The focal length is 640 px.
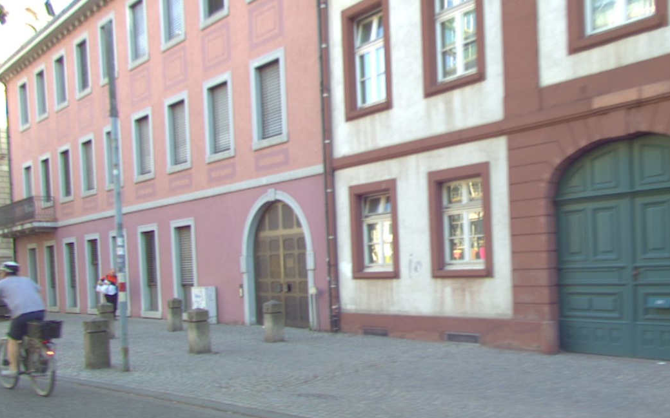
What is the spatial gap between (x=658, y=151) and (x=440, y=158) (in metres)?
4.04

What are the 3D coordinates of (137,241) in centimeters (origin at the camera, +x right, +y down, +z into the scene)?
(-651, 112, 2232)

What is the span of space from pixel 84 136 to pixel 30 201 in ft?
24.9

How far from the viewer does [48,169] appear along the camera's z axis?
2989cm

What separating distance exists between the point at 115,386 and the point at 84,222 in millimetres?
17483

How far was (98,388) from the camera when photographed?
31.3ft

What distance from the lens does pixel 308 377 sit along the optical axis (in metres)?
9.19

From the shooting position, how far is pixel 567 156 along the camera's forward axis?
9.69m

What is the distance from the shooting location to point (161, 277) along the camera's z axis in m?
20.9

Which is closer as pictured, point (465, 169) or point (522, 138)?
point (522, 138)

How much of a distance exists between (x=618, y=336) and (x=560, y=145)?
300 centimetres

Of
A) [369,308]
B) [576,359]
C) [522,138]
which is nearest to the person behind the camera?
[576,359]

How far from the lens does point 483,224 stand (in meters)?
11.0

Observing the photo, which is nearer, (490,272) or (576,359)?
(576,359)

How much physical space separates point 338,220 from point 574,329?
6.07 metres

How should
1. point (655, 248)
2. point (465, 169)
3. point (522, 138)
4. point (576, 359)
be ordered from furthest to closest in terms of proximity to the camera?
point (465, 169), point (522, 138), point (576, 359), point (655, 248)

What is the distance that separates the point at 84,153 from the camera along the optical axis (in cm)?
2623

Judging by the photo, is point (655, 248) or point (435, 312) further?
point (435, 312)

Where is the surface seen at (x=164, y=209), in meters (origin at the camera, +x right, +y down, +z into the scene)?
(-5.18, 0.05, 20.73)

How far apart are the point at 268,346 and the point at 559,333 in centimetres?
588

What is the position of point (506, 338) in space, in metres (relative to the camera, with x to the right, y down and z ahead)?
(2.90, 2.12, 10.50)

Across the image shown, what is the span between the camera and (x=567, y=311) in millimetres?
9870

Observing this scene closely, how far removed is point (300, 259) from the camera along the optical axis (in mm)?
15705
